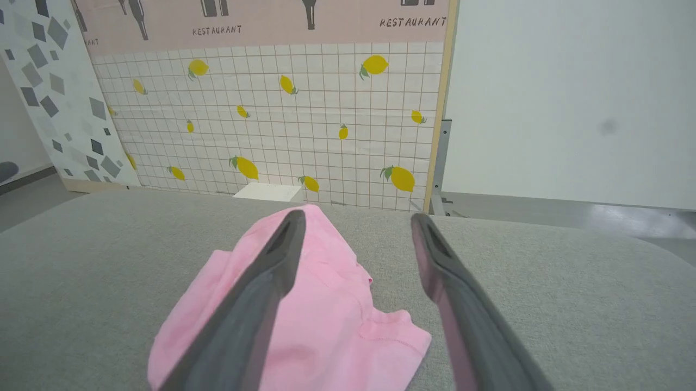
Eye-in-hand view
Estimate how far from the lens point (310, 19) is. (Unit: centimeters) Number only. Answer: 75.9
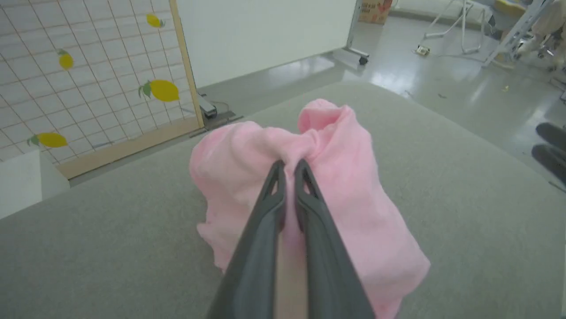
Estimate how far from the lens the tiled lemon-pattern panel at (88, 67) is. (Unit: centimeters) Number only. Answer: 54.9
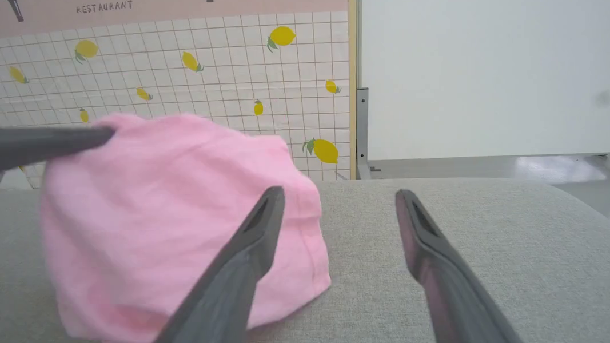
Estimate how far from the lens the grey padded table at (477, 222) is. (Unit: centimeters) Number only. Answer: 31.6
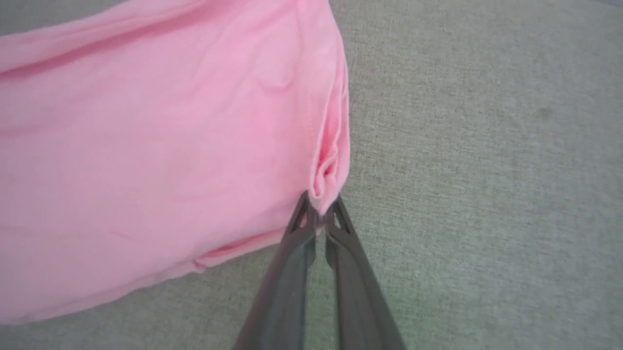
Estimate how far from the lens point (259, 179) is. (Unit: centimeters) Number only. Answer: 11.3
